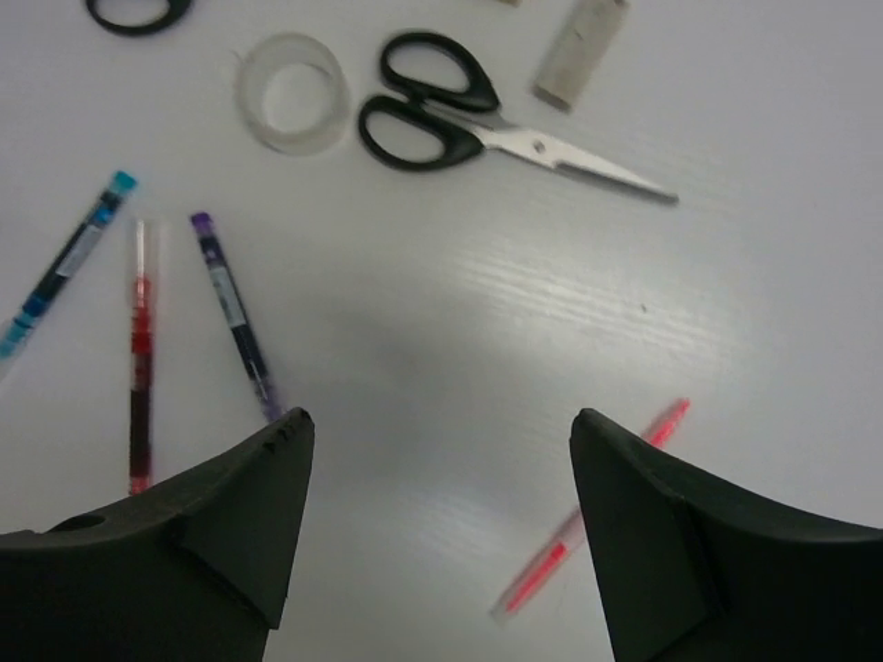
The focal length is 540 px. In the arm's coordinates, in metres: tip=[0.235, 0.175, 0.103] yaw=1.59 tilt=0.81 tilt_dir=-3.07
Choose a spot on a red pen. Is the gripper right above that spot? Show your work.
Red pen: at (569, 537)
Where the gripper would land: (456, 375)
Error right in the image ≈ 0.055 m
Error up in the image ≈ -0.081 m
Image right, in the arm's axes = (cos(yaw), sin(yaw)) = (cos(1.59), sin(1.59)) = (-0.019, 1.000)
Image up, in the arm's axes = (-sin(yaw), cos(yaw)) = (-1.000, -0.019)
Move = error right × image right + error up × image up = 0.055 × (-0.019, 1.000) + (-0.081) × (-1.000, -0.019) = (0.080, 0.057) m
Target = tip + move = (0.235, 0.175) + (0.080, 0.057) = (0.315, 0.232) m
Length of the move = √(0.080² + 0.057²) = 0.098 m
Lined up (within 0.02 m)? 0.098 ≥ 0.02, so no
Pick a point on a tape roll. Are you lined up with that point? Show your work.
Tape roll: at (280, 51)
Where the gripper would land: (456, 375)
Error right in the image ≈ -0.083 m
Error up in the image ≈ 0.159 m
Image right, in the arm's axes = (cos(yaw), sin(yaw)) = (cos(1.59), sin(1.59)) = (-0.019, 1.000)
Image up, in the arm's axes = (-sin(yaw), cos(yaw)) = (-1.000, -0.019)
Move = error right × image right + error up × image up = -0.083 × (-0.019, 1.000) + 0.159 × (-1.000, -0.019) = (-0.157, -0.086) m
Target = tip + move = (0.235, 0.175) + (-0.157, -0.086) = (0.078, 0.089) m
Length of the move = √((-0.157)² + (-0.086)²) = 0.179 m
Lined up (within 0.02 m)? 0.179 ≥ 0.02, so no
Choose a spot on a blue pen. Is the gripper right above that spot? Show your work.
Blue pen: at (90, 231)
Where the gripper would land: (456, 375)
Error right in the image ≈ -0.177 m
Error up in the image ≈ 0.073 m
Image right, in the arm's axes = (cos(yaw), sin(yaw)) = (cos(1.59), sin(1.59)) = (-0.019, 1.000)
Image up, in the arm's axes = (-sin(yaw), cos(yaw)) = (-1.000, -0.019)
Move = error right × image right + error up × image up = -0.177 × (-0.019, 1.000) + 0.073 × (-1.000, -0.019) = (-0.070, -0.178) m
Target = tip + move = (0.235, 0.175) + (-0.070, -0.178) = (0.165, -0.003) m
Length of the move = √((-0.070)² + (-0.178)²) = 0.191 m
Lined up (within 0.02 m)? 0.191 ≥ 0.02, so no
